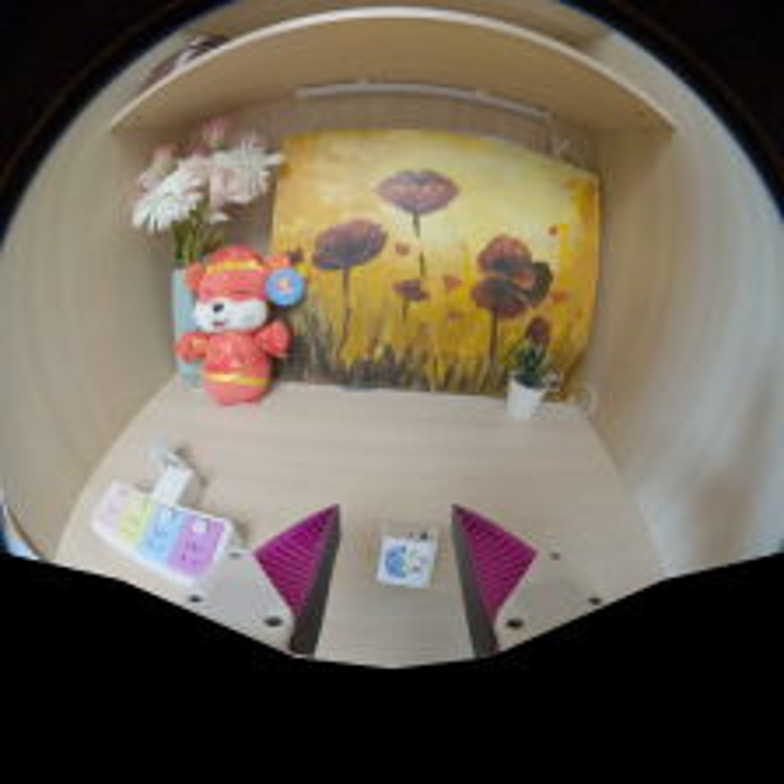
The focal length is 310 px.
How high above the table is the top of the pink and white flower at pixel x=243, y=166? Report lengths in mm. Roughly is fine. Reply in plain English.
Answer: It reaches 378 millimeters.
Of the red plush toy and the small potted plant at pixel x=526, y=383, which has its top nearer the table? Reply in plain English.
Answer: It's the small potted plant.
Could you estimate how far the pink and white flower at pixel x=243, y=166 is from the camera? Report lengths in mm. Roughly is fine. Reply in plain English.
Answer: 279 millimeters from the camera.
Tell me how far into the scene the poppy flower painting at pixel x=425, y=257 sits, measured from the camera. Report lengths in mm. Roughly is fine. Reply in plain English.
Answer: Somewhere near 390 millimeters.
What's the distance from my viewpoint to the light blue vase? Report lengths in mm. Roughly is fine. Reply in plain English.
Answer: Its depth is about 368 millimeters.
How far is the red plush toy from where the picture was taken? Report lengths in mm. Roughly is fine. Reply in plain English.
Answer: Looks like 375 millimeters.
